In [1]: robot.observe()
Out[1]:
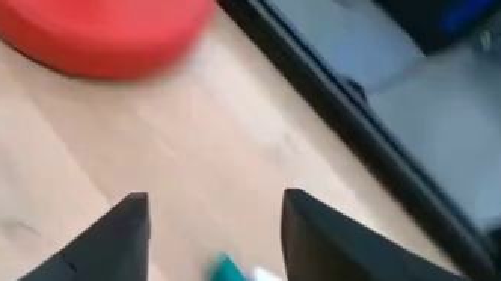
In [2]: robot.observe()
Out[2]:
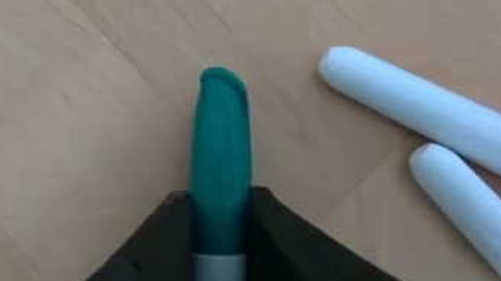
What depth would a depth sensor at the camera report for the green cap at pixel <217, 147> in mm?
About 93 mm.
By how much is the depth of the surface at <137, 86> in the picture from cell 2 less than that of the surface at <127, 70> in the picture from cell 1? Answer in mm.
156 mm.
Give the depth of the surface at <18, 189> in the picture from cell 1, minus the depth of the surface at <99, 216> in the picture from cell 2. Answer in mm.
112 mm.
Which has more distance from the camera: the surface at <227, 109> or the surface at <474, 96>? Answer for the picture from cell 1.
The surface at <474, 96>.
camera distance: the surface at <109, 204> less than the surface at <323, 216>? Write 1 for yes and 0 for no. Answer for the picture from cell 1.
0
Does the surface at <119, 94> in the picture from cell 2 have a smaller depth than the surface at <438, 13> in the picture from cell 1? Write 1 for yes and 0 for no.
1
